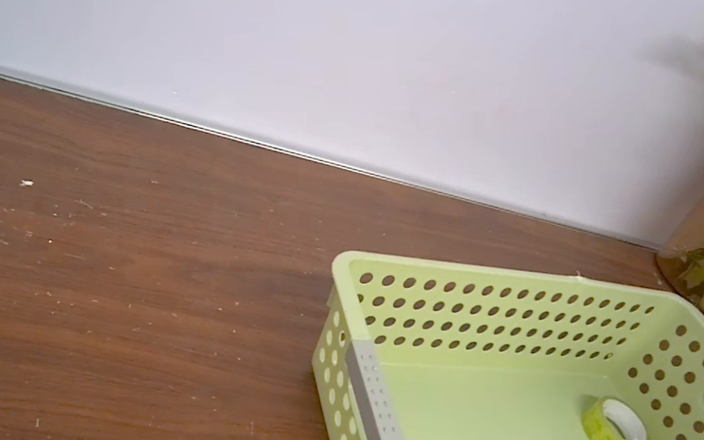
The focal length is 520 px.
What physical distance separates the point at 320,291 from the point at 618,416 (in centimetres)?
24.2

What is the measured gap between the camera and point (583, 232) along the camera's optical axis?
67.1 centimetres

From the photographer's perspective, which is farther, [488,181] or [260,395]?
[488,181]

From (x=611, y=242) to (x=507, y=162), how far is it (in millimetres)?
163

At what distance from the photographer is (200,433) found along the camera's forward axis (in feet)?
0.902

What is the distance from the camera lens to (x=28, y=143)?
0.420 metres

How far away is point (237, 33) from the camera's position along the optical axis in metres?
0.523

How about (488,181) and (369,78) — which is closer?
(369,78)

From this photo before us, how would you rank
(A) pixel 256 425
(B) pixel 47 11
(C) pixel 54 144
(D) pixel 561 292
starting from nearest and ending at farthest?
(A) pixel 256 425 < (D) pixel 561 292 < (C) pixel 54 144 < (B) pixel 47 11

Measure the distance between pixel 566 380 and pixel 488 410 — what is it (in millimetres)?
98

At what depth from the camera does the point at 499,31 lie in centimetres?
56.3

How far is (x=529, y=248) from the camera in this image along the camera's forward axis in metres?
0.586

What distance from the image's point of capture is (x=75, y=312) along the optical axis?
307 millimetres

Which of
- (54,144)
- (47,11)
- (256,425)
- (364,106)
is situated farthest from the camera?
(364,106)

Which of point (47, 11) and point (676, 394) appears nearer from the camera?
point (676, 394)

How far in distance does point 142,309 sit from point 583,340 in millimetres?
336

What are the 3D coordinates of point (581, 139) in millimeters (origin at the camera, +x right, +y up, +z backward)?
(256, 78, -645)

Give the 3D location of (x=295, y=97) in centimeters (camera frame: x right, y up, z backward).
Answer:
(-6.2, 11.4, -56.6)

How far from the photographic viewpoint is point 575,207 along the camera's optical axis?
69.5 cm

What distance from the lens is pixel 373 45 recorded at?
55.0cm

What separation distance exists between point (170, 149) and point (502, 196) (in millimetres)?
400

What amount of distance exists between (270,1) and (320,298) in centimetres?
27.3

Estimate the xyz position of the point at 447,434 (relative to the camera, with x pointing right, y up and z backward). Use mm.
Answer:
(62, -133, -334)
